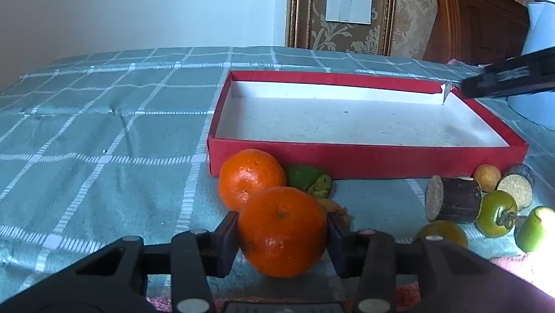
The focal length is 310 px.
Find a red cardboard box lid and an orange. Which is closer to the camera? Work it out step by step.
Red cardboard box lid: pixel (353, 126), depth ≈ 32.9 cm
Orange: pixel (282, 223), depth ≈ 12.5 cm
Depths: 12.5 < 32.9
Closer to the camera: orange
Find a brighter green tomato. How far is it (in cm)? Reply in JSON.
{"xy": [495, 218], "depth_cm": 17.1}
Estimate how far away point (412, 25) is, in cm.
109.4
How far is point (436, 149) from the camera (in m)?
0.228
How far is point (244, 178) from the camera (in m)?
0.184
